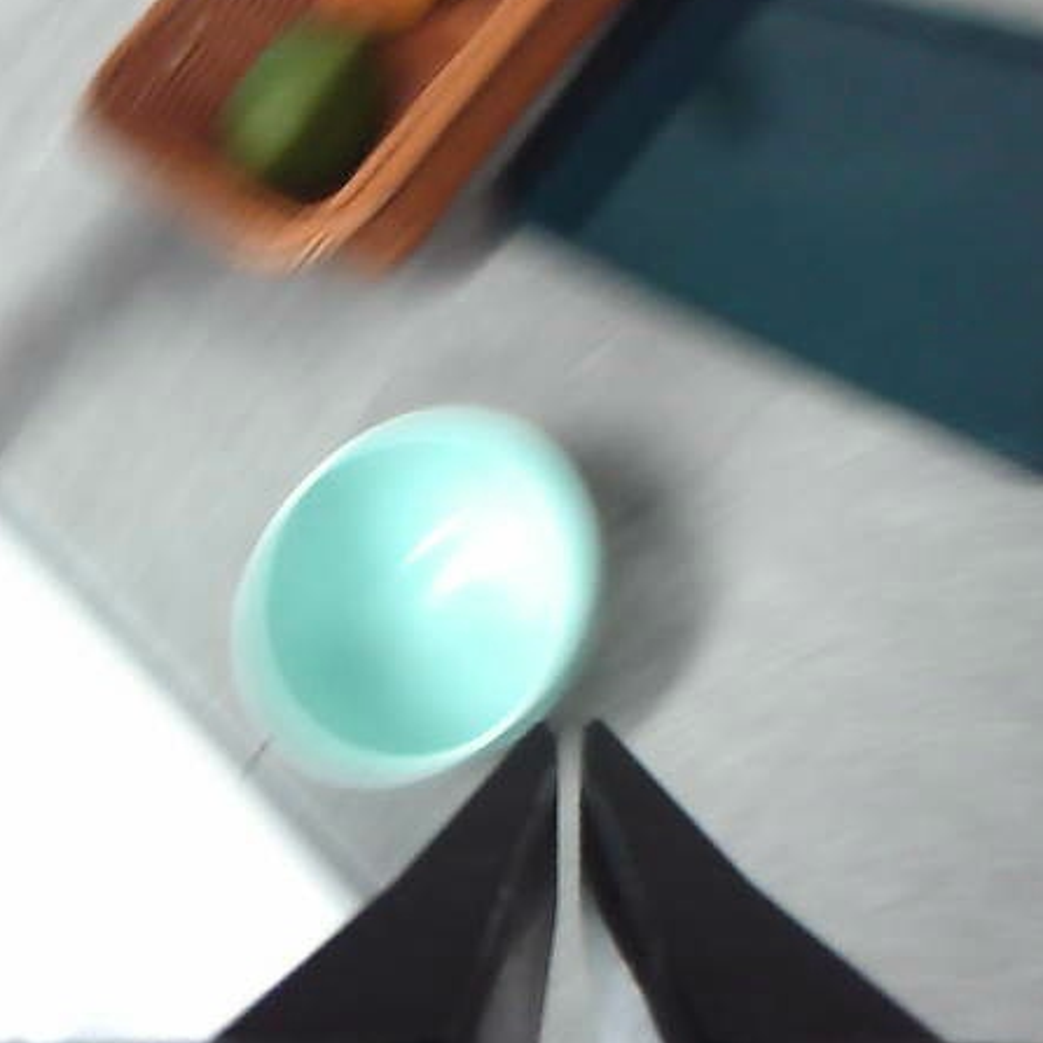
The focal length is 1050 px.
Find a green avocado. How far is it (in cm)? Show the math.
Position in the image: (302, 120)
Edges: (259, 177), (362, 36)
Size in the image = √((362 - 259)² + (177 - 36)²) = 175 px
Real size ≈ 8.3 cm
Depth = focal length × real size / size in the image = 1050 × 8.3 / 175 = 49.8 cm
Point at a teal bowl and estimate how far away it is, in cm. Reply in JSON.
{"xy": [417, 590], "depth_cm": 39.4}
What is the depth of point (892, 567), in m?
0.340
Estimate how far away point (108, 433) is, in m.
0.490
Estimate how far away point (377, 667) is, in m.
0.376
